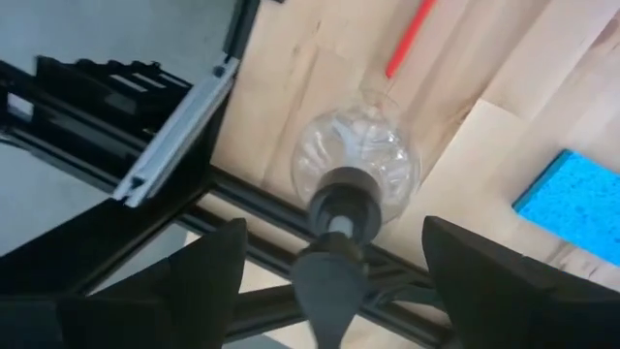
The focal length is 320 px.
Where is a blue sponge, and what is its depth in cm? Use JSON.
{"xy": [569, 203], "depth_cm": 25.0}
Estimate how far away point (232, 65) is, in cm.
28.0
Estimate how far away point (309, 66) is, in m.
0.270
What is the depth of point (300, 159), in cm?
17.3
